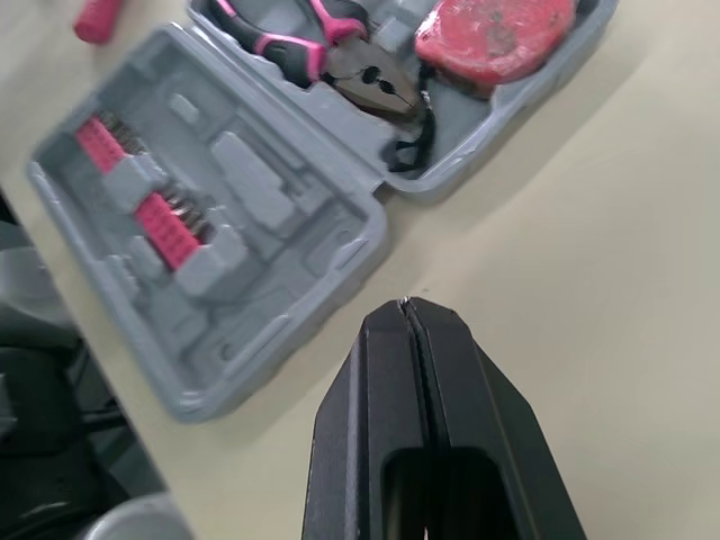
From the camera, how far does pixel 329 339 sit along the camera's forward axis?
0.607 ft

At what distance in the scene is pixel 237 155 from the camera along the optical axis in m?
0.21

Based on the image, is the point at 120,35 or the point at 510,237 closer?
the point at 510,237

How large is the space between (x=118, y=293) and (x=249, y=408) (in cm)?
8.5

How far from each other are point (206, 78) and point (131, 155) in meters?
0.06

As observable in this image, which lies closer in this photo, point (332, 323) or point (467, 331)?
point (467, 331)

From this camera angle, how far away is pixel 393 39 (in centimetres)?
20.6

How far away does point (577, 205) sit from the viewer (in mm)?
172

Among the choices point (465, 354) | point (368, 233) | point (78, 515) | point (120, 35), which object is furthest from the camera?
point (120, 35)

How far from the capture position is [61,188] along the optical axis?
0.25m

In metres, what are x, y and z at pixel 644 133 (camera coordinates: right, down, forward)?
(0.112, -0.054, 0.172)

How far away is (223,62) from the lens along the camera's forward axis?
0.754 ft

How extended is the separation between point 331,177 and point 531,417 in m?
0.14

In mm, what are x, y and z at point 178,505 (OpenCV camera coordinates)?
(-75, 98, 182)

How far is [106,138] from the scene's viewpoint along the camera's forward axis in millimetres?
242

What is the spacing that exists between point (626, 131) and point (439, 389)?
16.3cm

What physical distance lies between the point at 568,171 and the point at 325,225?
101 mm

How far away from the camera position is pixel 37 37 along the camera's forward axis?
328 millimetres

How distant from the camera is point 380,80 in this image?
7.72 inches

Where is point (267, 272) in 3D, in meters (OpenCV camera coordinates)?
(-0.040, 0.001, 0.194)

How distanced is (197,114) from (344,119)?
0.292ft

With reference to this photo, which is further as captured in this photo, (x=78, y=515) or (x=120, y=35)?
(x=120, y=35)

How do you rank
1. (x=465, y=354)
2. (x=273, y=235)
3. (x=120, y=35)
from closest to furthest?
(x=465, y=354), (x=273, y=235), (x=120, y=35)
